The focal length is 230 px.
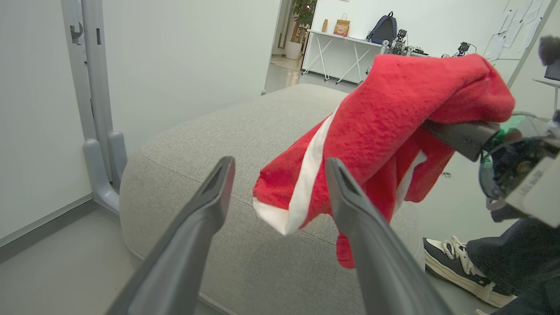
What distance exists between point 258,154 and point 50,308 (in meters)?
0.554

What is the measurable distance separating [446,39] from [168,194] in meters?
4.370

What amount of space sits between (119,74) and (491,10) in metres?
4.456

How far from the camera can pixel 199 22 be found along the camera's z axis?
805mm

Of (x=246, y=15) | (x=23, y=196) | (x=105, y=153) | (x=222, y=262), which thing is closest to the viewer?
(x=222, y=262)

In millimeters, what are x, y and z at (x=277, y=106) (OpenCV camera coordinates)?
(-8, -161, 724)

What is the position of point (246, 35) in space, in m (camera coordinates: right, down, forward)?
(-0.159, -0.583, 1.098)

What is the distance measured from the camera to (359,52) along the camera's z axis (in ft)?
12.737

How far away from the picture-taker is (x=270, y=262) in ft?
1.076

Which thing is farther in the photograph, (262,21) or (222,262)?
(262,21)

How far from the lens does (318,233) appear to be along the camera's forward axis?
324 millimetres

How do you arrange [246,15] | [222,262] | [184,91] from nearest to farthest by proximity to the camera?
[222,262]
[184,91]
[246,15]

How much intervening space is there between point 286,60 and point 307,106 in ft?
14.272

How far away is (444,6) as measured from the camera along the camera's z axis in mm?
3267

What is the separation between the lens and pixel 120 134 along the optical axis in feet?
2.176

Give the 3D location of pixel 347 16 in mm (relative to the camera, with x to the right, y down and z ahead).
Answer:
(1140, -2386, 3916)

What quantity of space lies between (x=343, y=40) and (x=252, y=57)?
3332 millimetres

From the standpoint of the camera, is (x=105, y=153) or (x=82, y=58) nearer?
(x=82, y=58)

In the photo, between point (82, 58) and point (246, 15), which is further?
point (246, 15)

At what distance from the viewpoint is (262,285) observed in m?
0.341

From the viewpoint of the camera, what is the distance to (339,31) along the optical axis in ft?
13.016

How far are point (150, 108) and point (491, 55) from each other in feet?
13.579

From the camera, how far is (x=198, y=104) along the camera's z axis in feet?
3.113
